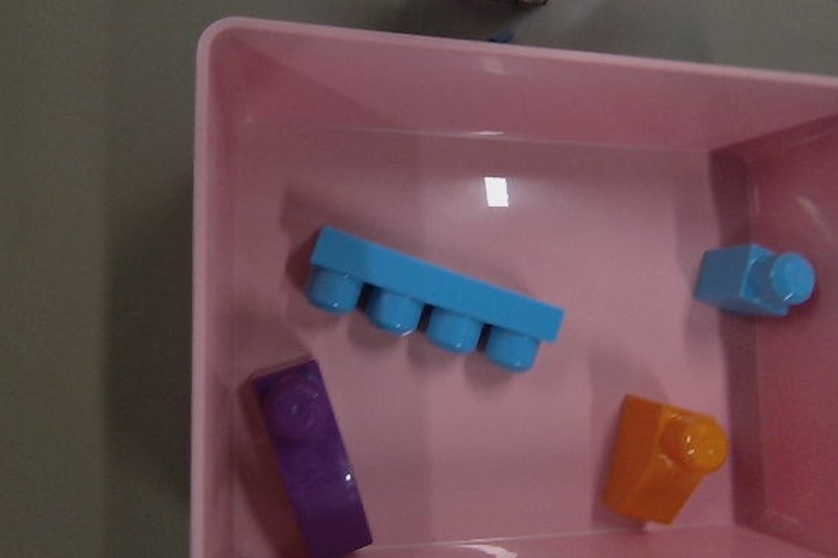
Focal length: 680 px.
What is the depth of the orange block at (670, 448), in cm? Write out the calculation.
True span ≈ 6.1 cm
Edges: (656, 520), (679, 409)
Apparent span = √((679 − 656)² + (520 − 409)²) = 113 px
Distance = focal length × true span ÷ apparent span = 680 × 6.1 ÷ 113 = 36.7 cm
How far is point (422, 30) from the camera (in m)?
0.380
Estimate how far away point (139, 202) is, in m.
0.337
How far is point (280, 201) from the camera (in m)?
0.352
